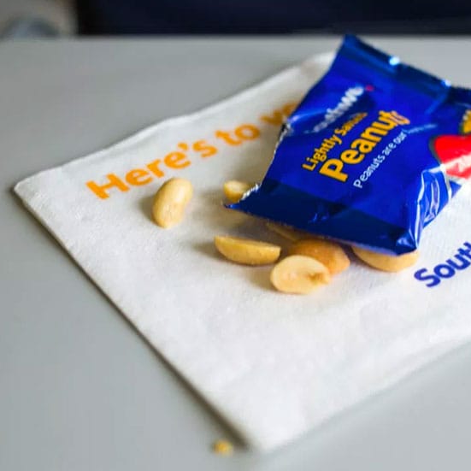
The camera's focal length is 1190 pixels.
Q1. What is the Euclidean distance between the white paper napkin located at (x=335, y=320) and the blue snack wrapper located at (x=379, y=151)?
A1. 6.1 centimeters.

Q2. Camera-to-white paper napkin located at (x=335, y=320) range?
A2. 30.5 centimeters.

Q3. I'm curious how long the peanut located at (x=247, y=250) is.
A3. 1.8 centimeters.

